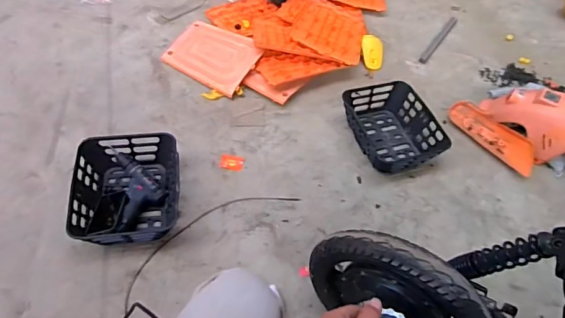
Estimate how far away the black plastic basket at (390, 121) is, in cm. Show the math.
Opposite edges: (370, 85), (416, 167)
Physical span ≈ 32.0 cm
Apparent span = √((416 − 370)² + (167 − 85)²) = 94 px
Focal length ≈ 420 px
Depth = focal length × physical span / apparent span = 420 × 32.0 / 94 = 143.0 cm
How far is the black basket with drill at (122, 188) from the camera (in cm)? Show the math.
Opposite edges: (69, 188), (179, 188)
Physical span ≈ 29.9 cm
Apparent span = 179 − 69 = 110 px
Depth = focal length × physical span / apparent span = 420 × 29.9 / 110 = 114.2 cm
